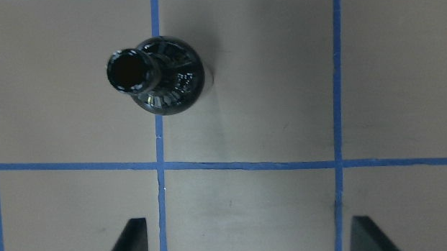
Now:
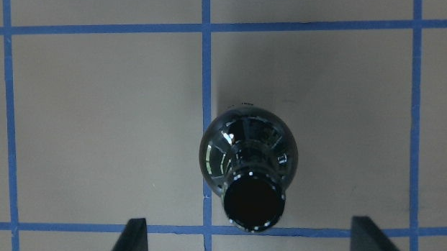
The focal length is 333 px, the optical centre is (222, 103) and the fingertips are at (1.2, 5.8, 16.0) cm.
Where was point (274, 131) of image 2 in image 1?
[185, 56]
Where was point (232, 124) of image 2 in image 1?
[151, 45]
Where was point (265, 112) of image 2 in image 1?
[184, 43]
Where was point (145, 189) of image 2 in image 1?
[106, 131]
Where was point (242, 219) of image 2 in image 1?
[123, 82]
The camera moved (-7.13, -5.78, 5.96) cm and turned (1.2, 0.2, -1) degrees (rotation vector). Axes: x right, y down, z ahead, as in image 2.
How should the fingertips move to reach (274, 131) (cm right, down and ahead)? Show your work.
Match in image 1: (185, 56)
Lens distortion: small
With the camera's turn undone = (185, 56) rotated by (-1.2, -0.2, 1) degrees = (185, 62)
Shift in x = 185 − 274 = -89 px
Pixels from centre = 185 − 222 = -37 px
Depth = (focal length × move right − pixels from centre × move ahead) / shift = (333 × (-7.13) − (-37) × 5.96) / (-89) = (-2374.29 − (-220.52)) / (-89) = -2153.77 / (-89) = 24.2 cm
Right of the camera = (x − centre x) × depth / focal length = (274 − 222) × 24.2 / 333 = 3.8 cm
Down from the camera = (y − centre y) × depth / focal length = (131 − 103) × 24.2 / 333 = 2.0 cm
Offset = (right, down, depth) − fingertips = (3.8, 2.0, 24.2) − (1.2, 5.8, 16.0) = (2.6, -3.8, 8.2) cm
Is that point where the fingertips would close? no
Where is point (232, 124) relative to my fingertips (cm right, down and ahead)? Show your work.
Match in image 1: (151, 45)
Lens distortion: small
With the camera's turn undone = (151, 45) rotated by (-1.2, -0.2, 1) degrees = (151, 51)
Shift in x = 151 − 232 = -81 px
Pixels from centre = 151 − 222 = -71 px
Depth = (focal length × move right − pixels from centre × move ahead) / shift = (333 × (-7.13) − (-71) × 5.96) / (-81) = (-2374.29 − (-423.16)) / (-81) = -1951.13 / (-81) = 24.1 cm
Right of the camera = (x − centre x) × depth / focal length = (232 − 222) × 24.1 / 333 = 0.7 cm
Down from the camera = (y − centre y) × depth / focal length = (124 − 103) × 24.1 / 333 = 1.5 cm
Offset = (right, down, depth) − fingertips = (0.7, 1.5, 24.1) − (1.2, 5.8, 16.0) = (-0.5, -4.3, 8.1) cm
Is that point where the fingertips would close? no
